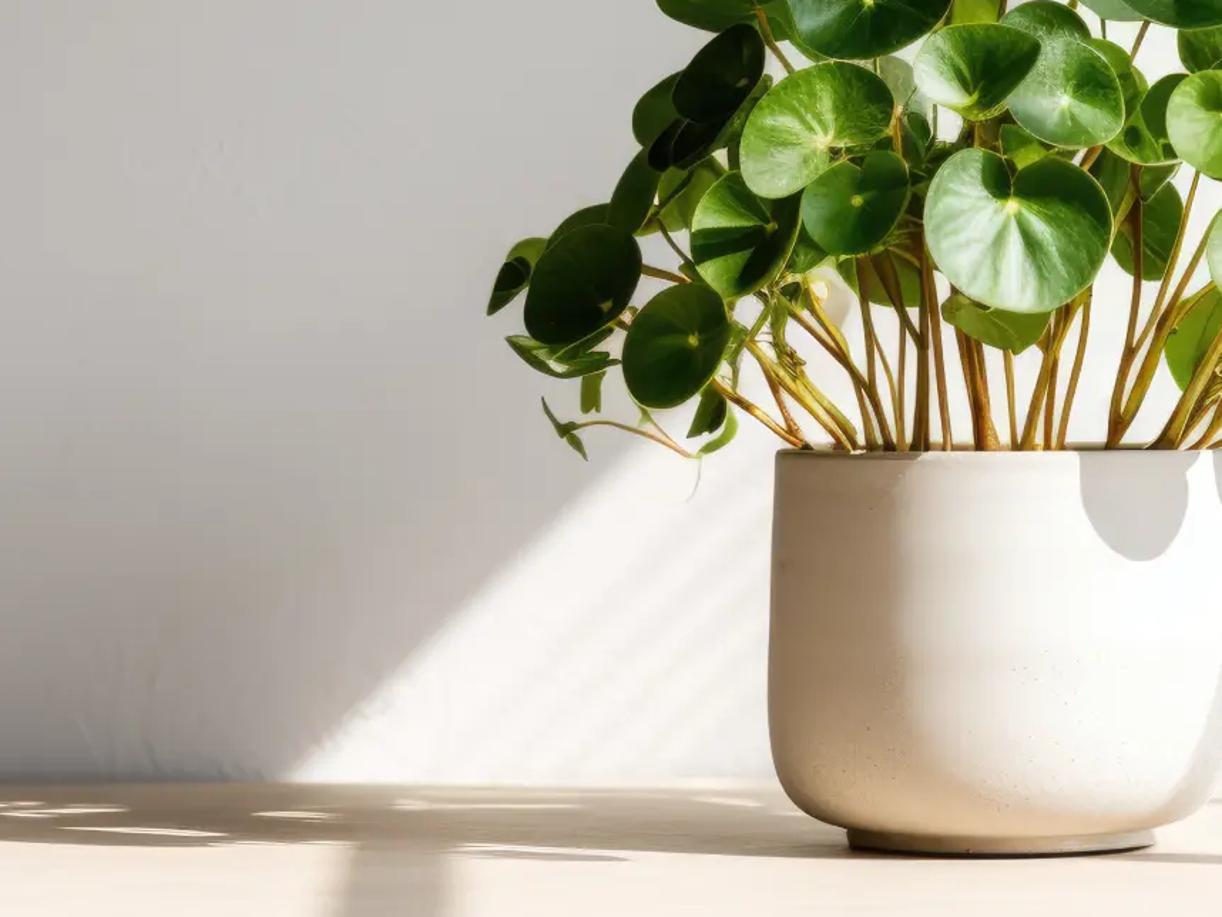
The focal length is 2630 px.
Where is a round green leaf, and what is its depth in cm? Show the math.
Pixel: (1016, 231)
Edge pixels: (927, 208), (1104, 251)
Size in pixels = √((1104 - 927)² + (251 - 208)²) = 182 px
Real size ≈ 5.2 cm
Depth = focal length · real size / size in pixels = 2630 · 5.2 / 182 = 75.1 cm
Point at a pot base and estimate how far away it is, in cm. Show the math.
Pixel: (997, 846)
Edge pixels: (850, 842), (1151, 842)
Size in pixels = 1151 - 850 = 301 px
Real size ≈ 9.4 cm
Depth = focal length · real size / size in pixels = 2630 · 9.4 / 301 = 82.1 cm
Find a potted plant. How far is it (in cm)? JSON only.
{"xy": [976, 331], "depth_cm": 81.1}
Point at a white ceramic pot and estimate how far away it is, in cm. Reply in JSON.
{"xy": [1000, 645], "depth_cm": 79.4}
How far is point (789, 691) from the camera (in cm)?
82.3
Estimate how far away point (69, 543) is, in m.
1.050
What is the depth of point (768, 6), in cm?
84.2
